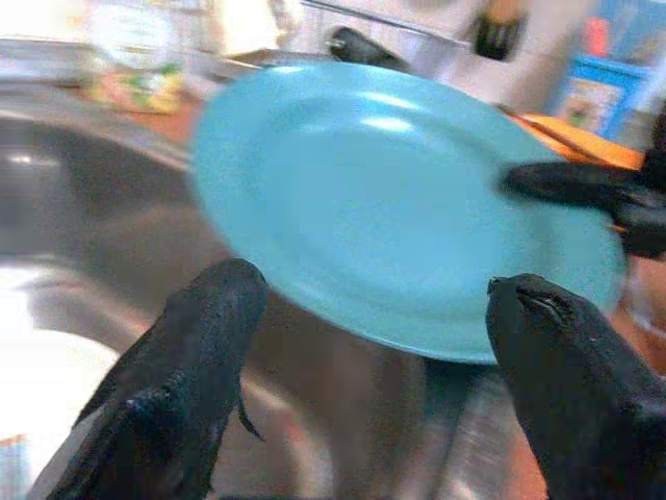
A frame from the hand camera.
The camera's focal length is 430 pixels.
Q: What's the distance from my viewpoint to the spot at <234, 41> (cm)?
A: Around 47.6 cm
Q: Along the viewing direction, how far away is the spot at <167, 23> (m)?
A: Around 0.354 m
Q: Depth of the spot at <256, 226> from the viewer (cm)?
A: Around 18.2 cm
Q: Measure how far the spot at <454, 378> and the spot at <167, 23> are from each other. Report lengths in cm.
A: Around 36.3 cm
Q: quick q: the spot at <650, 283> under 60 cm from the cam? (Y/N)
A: Y
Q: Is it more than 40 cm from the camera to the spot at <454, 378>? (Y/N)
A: N
